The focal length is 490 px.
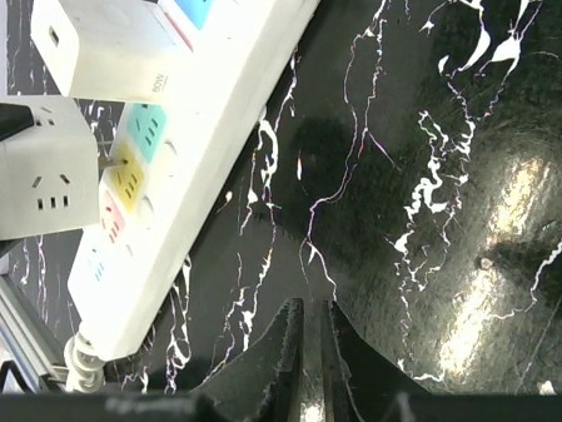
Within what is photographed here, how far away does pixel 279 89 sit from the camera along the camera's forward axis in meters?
0.248

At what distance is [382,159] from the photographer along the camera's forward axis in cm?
20.5

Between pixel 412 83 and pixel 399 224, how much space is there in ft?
0.184

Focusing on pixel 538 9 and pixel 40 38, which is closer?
pixel 538 9

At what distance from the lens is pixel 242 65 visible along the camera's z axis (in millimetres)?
226

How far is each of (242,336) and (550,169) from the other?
19.2 centimetres

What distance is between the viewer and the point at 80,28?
21.5 cm

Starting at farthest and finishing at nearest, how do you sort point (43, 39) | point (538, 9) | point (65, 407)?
point (43, 39)
point (538, 9)
point (65, 407)

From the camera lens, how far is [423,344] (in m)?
0.195

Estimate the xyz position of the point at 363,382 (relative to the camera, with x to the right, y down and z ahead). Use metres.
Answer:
(0.015, 0.031, 0.085)

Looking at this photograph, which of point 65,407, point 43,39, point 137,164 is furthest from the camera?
point 137,164

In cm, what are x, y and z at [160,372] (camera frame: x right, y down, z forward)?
(-8.9, 12.1, 36.5)

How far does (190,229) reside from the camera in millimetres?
298

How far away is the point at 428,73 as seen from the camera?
0.187m

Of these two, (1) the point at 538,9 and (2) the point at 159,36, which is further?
(2) the point at 159,36

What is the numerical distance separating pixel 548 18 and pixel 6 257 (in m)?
0.710

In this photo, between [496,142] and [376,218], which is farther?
[376,218]

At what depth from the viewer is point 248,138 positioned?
26.8cm

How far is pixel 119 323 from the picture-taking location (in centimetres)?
34.0

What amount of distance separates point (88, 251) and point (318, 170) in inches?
8.23

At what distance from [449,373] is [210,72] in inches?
6.76

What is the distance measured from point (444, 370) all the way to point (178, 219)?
0.548 ft

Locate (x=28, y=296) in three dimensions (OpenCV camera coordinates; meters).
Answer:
(-0.297, 0.101, 0.589)
